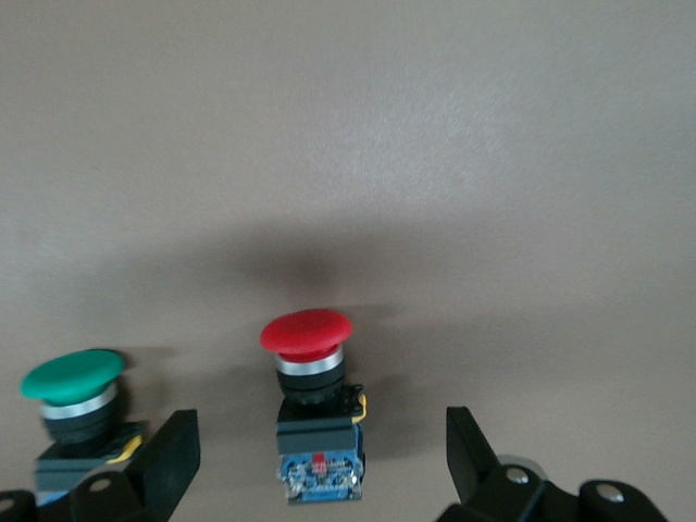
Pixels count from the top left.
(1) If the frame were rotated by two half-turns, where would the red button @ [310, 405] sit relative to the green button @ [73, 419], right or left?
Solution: right
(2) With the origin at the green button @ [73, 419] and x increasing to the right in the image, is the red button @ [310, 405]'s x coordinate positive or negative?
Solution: positive
